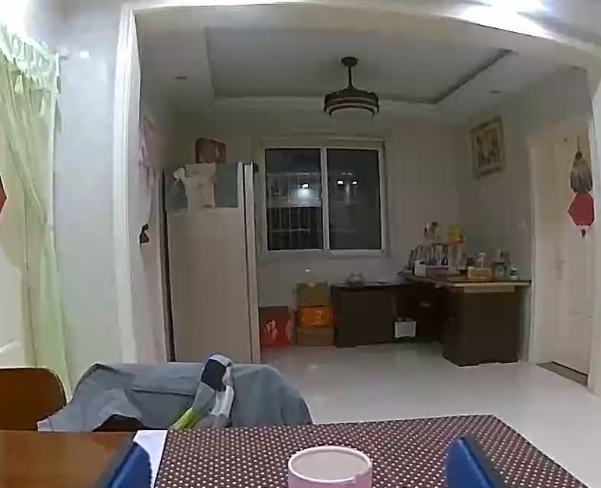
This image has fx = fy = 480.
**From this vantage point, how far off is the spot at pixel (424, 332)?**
4.721 meters

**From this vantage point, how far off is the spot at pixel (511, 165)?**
4.239 meters

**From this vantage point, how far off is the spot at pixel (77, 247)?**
2.425 meters

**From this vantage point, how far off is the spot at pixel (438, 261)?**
4.870 meters

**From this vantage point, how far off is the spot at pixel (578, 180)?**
3.374 meters

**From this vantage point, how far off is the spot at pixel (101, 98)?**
2.465 meters

